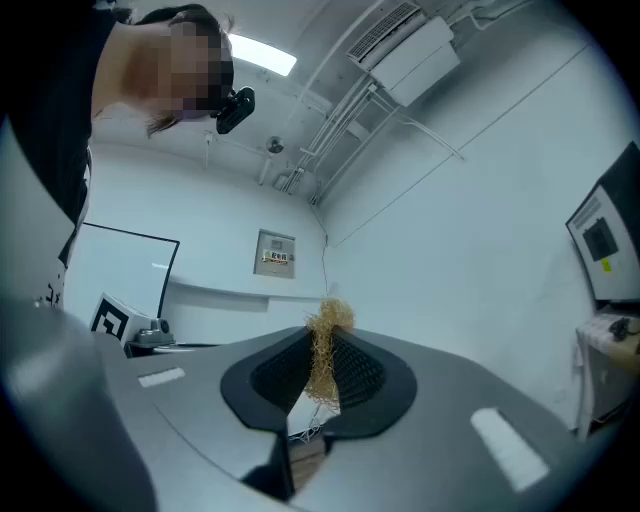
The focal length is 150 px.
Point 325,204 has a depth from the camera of 8.0 ft.
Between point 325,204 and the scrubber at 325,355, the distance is 8.2 ft.
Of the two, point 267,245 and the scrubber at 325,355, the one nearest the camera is the scrubber at 325,355.
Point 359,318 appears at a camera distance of 4.7 ft.
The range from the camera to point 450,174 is 2.9 ft.
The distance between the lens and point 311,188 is 7.5 ft.
